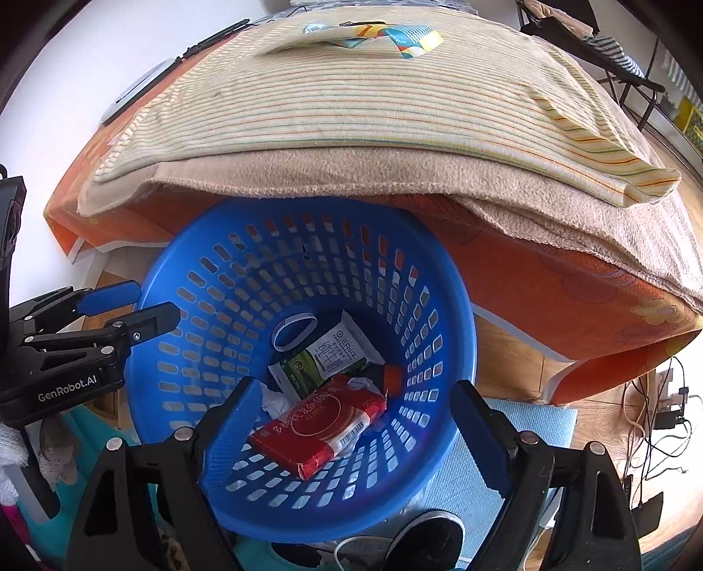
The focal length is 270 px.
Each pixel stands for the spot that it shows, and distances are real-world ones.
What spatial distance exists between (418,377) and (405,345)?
0.072 metres

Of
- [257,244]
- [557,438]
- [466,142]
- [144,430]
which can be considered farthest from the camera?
[557,438]

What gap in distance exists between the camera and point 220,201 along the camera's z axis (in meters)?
0.187

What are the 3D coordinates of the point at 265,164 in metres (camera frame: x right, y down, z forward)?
(-0.047, -0.075, 0.124)

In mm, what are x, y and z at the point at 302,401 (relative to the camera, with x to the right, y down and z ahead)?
(-59, 112, 296)

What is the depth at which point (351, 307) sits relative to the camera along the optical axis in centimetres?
37.7

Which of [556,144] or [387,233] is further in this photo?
[387,233]

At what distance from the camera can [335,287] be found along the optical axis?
1.107ft

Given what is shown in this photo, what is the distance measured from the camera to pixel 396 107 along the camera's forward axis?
0.124 meters

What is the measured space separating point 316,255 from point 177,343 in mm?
165

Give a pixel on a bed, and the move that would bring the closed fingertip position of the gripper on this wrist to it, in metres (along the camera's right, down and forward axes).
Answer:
(570, 280), offset (0.147, -0.053, 0.010)

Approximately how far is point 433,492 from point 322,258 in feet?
1.160

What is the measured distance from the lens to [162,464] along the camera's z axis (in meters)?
0.052

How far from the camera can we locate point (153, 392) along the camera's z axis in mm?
165

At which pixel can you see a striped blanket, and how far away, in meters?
(373, 96), 0.130 meters

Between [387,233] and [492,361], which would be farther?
[492,361]

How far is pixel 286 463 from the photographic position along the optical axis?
0.205 meters

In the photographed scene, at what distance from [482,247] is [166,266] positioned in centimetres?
24.1

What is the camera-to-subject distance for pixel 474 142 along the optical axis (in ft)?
0.351
